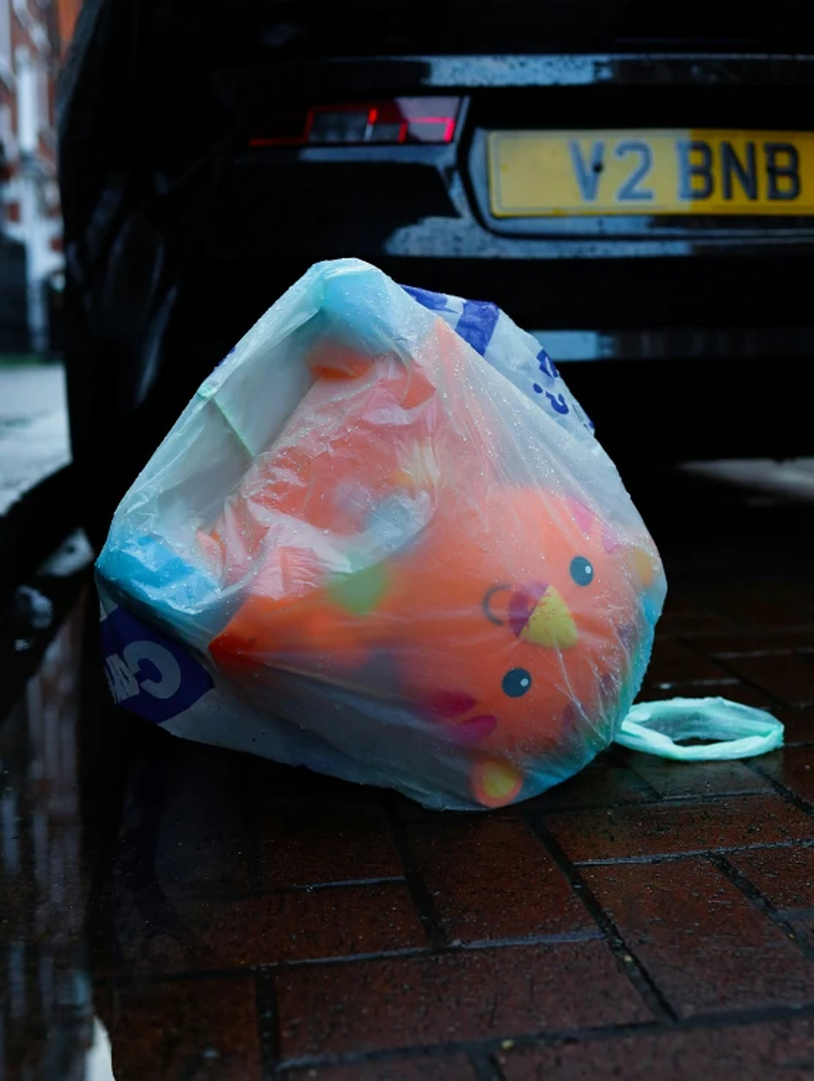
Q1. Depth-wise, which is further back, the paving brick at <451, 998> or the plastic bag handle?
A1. The plastic bag handle

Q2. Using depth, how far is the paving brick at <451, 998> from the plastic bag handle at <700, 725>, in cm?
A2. About 42.0 cm

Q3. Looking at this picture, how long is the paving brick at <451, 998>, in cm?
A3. About 18.5 cm

